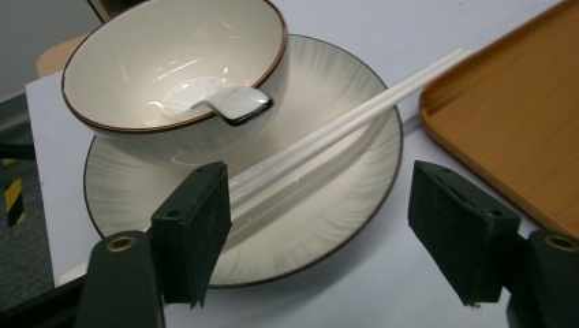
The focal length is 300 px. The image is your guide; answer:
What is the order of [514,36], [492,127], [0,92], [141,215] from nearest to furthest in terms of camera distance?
[141,215] < [492,127] < [514,36] < [0,92]

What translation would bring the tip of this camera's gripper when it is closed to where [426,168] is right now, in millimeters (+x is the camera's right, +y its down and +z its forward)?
(32, -6, -24)

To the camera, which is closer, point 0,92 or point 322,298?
point 322,298

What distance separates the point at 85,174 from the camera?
0.162m

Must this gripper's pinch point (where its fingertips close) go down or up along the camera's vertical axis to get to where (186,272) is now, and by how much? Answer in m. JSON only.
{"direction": "down", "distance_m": 0.017}

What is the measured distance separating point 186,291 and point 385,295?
0.109 metres

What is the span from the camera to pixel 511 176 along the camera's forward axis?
167mm

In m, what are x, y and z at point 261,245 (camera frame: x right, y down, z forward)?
(-0.015, 0.042, 0.155)

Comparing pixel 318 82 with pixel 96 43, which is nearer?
pixel 96 43

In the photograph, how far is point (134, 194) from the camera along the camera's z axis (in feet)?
0.567

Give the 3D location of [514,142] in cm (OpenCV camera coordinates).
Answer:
(13.7, -1.3, 18.0)

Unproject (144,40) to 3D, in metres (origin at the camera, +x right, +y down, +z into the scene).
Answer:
(-0.086, -0.073, 0.174)

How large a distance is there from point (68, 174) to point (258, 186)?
0.477 feet

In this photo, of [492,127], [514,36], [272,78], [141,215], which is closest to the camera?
[272,78]

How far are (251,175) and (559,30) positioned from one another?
0.269 metres

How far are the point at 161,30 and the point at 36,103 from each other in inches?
6.24

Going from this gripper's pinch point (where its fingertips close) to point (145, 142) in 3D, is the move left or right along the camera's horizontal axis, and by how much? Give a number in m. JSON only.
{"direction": "left", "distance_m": 0.070}

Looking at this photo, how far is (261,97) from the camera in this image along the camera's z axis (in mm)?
100

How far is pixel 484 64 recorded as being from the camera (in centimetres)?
21.7

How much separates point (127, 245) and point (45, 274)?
3.279 feet

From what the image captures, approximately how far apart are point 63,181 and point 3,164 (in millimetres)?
1191

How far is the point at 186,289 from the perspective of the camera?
2.64 inches

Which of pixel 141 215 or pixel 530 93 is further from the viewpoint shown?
pixel 530 93

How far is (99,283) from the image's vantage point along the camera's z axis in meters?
0.054

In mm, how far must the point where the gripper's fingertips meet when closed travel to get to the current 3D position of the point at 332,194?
56

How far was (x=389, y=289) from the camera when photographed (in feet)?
0.473

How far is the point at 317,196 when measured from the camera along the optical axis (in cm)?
16.8
